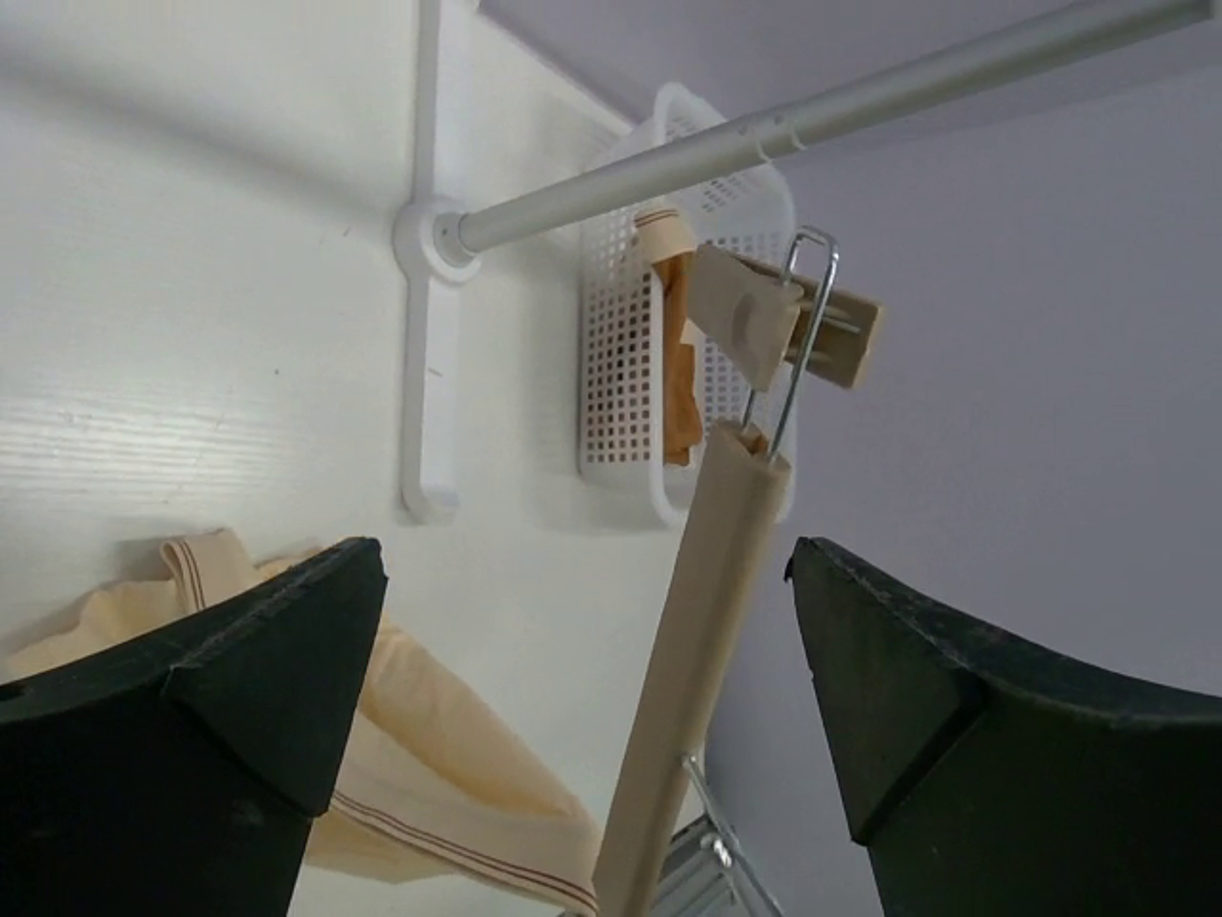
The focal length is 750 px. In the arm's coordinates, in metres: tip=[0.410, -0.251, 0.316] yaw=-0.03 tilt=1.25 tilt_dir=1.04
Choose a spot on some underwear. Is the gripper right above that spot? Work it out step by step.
Underwear: at (411, 755)
Spot straight below the gripper: (36, 548)
Error right in the image: about 0.116 m
Error up in the image: about -0.096 m
Image right, in the arm's axes = (cos(yaw), sin(yaw)) = (cos(-0.03), sin(-0.03)) = (1.000, -0.030)
Image up, in the arm's axes = (-sin(yaw), cos(yaw)) = (0.030, 1.000)
Move = error right * image right + error up * image up = 0.116 * (1.000, -0.030) + (-0.096) * (0.030, 1.000) = (0.113, -0.099) m
Target = tip + move = (0.410, -0.251) + (0.113, -0.099) = (0.523, -0.350) m
Distance to move = sqrt(0.113^2 + (-0.099)^2) = 0.150 m
Lined up (within 0.02 m)? 0.150 >= 0.02, so no
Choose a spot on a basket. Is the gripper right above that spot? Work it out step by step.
Basket: at (621, 365)
Spot straight below the gripper: (36, 548)
Error right in the image: about 0.351 m
Error up in the image: about 0.138 m
Image right, in the arm's axes = (cos(yaw), sin(yaw)) = (cos(-0.03), sin(-0.03)) = (1.000, -0.030)
Image up, in the arm's axes = (-sin(yaw), cos(yaw)) = (0.030, 1.000)
Move = error right * image right + error up * image up = 0.351 * (1.000, -0.030) + 0.138 * (0.030, 1.000) = (0.355, 0.127) m
Target = tip + move = (0.410, -0.251) + (0.355, 0.127) = (0.765, -0.124) m
Distance to move = sqrt(0.355^2 + 0.127^2) = 0.377 m
Lined up (within 0.02 m)? 0.377 >= 0.02, so no
